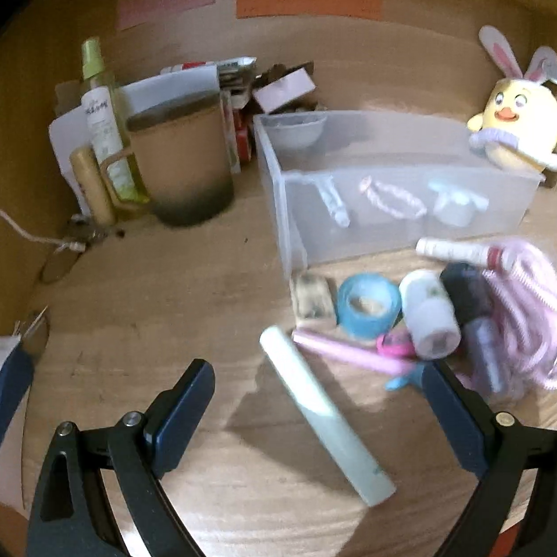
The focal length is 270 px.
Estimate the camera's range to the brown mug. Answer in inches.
~6.7 in
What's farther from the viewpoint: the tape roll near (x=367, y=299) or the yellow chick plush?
the yellow chick plush
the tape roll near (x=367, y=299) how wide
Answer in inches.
~1.5 in
